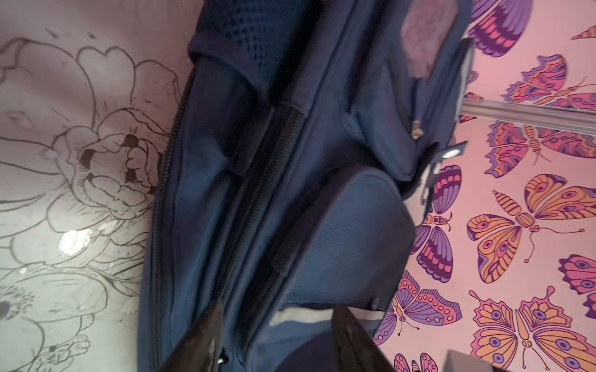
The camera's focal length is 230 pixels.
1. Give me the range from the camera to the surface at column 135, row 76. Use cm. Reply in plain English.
The depth at the surface at column 135, row 76 is 9.9cm.
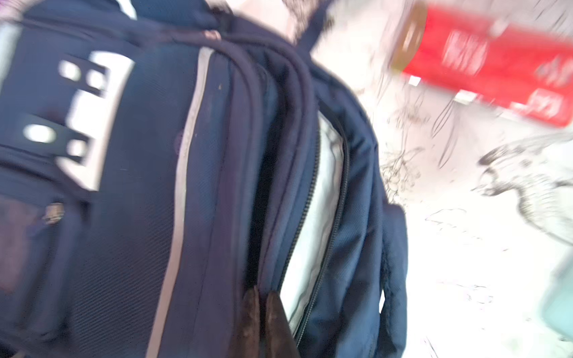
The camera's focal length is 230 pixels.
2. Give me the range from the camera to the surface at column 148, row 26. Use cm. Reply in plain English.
The depth at the surface at column 148, row 26 is 19.7cm.
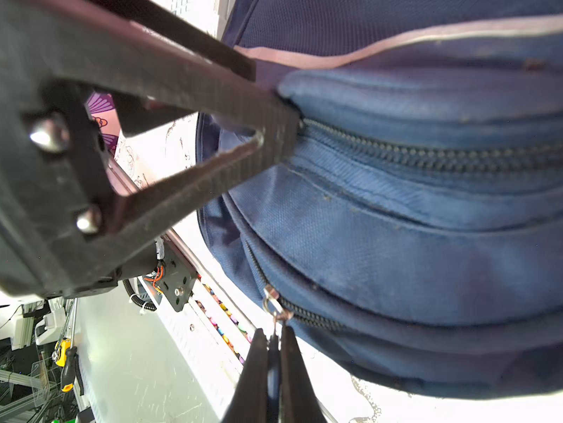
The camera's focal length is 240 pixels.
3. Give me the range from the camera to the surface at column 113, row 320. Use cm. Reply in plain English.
The depth at the surface at column 113, row 320 is 48.4cm.
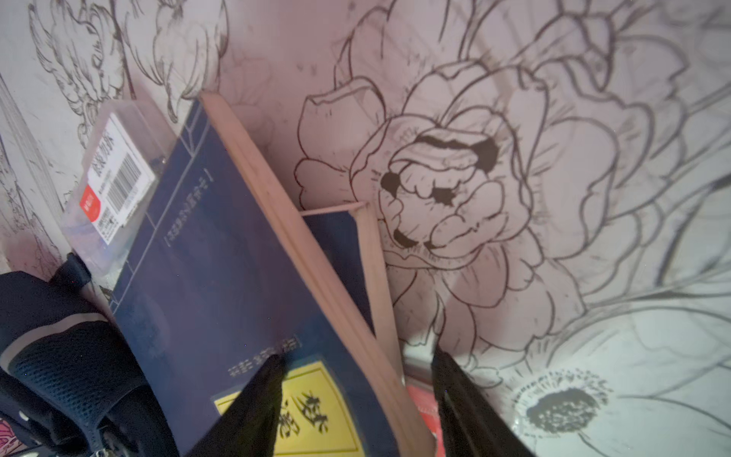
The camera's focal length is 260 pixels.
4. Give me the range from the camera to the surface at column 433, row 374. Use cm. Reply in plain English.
The depth at the surface at column 433, row 374 is 9.9cm.
